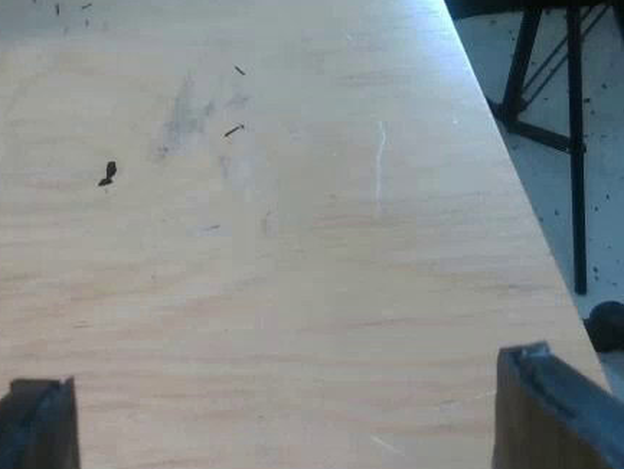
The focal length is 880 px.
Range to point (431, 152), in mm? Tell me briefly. Along the camera's viewing axis, point (431, 152) is 364 mm out.
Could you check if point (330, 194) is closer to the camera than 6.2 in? No.
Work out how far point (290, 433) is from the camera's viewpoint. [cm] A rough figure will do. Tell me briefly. The distance from the camera to point (290, 433) is 29 cm.
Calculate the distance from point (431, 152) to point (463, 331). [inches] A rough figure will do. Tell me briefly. A straight line from point (431, 152) to point (463, 331) would be 3 in long.
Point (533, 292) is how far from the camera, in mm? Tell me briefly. In camera coordinates, point (533, 292) has a depth of 322 mm.
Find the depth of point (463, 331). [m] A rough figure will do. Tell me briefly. From where the picture was taken, point (463, 331) is about 0.31 m away.
